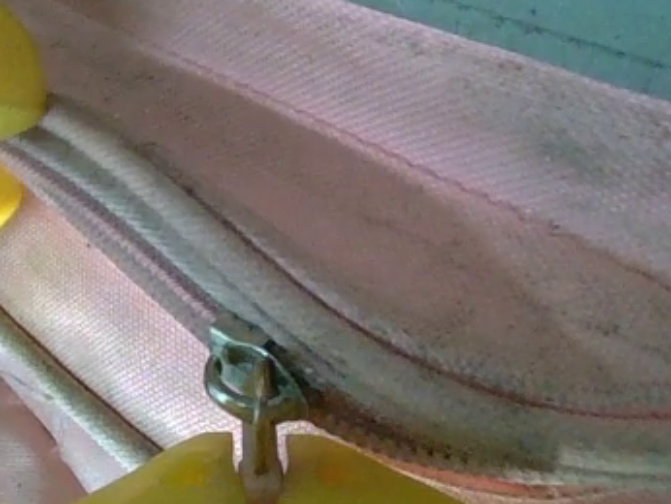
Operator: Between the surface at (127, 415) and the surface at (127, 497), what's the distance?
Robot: 42 millimetres
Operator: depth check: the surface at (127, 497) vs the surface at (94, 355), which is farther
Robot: The surface at (94, 355)
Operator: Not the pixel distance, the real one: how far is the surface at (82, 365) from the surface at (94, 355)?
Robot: 4 millimetres
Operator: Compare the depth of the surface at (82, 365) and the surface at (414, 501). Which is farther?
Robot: The surface at (82, 365)
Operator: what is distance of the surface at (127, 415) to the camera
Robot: 116 millimetres
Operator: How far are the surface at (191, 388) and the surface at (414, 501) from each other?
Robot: 43 millimetres
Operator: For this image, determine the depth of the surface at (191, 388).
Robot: 108 millimetres
